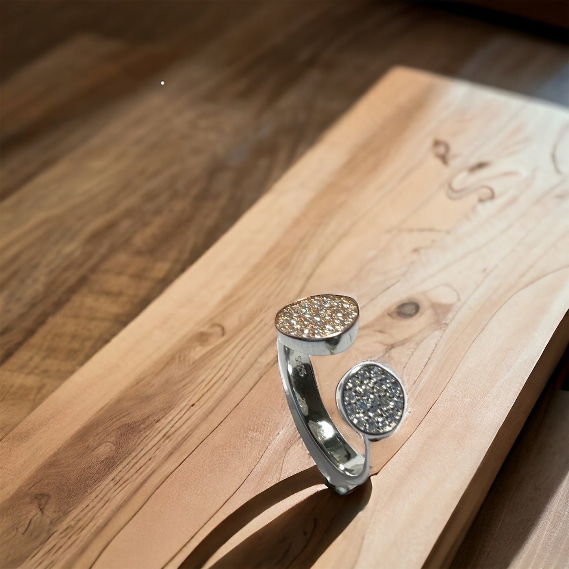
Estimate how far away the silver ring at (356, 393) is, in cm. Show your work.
Edge pixels: (279, 310), (369, 477)
Physical size ≈ 2.4 cm
Size in the image = √((369 − 279)² + (477 − 310)²) = 190 px
Focal length ≈ 1230 px
Depth = focal length × physical size ÷ size in the image = 1230 × 2.4 ÷ 190 = 15.5 cm
